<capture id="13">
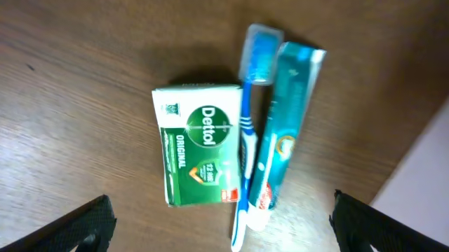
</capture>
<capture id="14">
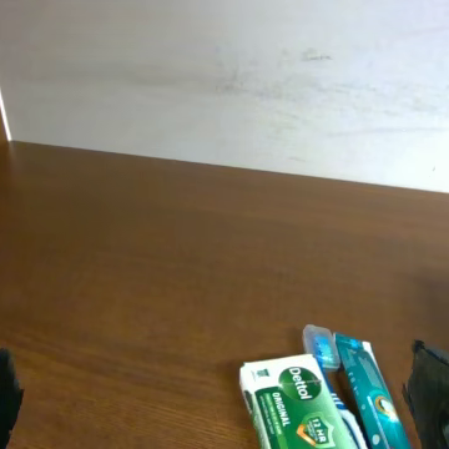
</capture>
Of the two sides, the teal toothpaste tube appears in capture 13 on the right.
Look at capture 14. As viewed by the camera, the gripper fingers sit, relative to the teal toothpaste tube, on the left.
